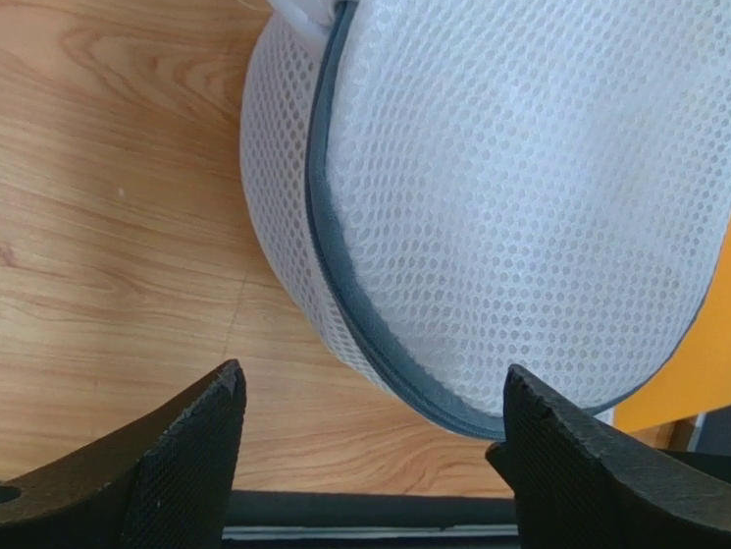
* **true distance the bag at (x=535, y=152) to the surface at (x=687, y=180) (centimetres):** 6.3
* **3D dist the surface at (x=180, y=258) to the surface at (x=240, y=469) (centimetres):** 10.0
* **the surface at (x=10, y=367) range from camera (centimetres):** 23.9
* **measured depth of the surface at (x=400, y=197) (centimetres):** 16.0
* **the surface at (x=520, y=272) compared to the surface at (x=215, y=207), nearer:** surface at (x=520, y=272)
